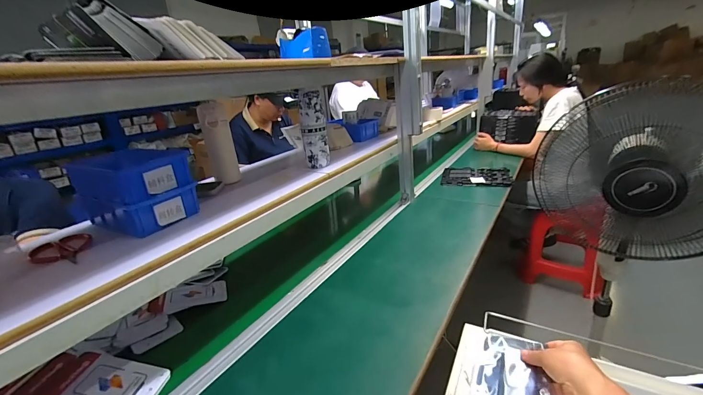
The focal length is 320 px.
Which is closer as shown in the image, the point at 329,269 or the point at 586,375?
the point at 586,375

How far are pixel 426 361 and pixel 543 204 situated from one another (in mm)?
1493

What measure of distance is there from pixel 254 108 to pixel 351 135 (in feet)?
2.538

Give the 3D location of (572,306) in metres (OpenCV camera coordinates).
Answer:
(1.002, 0.496, 1.447)

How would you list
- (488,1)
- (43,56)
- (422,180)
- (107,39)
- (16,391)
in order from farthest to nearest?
(488,1)
(422,180)
(16,391)
(107,39)
(43,56)

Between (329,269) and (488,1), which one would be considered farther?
(488,1)

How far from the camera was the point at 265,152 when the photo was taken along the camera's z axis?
1.590m

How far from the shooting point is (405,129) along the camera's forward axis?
106.6cm

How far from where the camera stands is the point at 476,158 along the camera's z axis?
1715mm

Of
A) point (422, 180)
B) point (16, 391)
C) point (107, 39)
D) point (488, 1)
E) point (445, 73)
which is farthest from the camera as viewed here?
point (445, 73)

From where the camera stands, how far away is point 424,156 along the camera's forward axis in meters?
2.229

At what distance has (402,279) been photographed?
71.7 cm

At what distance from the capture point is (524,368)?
471 mm

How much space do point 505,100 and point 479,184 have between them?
1445 millimetres

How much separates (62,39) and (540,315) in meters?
1.745

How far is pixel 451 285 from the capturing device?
28.13 inches

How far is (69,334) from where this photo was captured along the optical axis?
0.383m

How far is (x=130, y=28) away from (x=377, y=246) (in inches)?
25.82

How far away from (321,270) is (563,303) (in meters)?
1.329

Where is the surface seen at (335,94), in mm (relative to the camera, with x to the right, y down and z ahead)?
(-100, -642, 1996)

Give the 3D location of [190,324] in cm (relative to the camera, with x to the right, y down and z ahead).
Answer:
(-33.0, 26.1, 65.3)

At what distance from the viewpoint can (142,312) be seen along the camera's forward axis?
672 millimetres

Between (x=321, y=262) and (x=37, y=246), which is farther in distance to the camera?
(x=321, y=262)
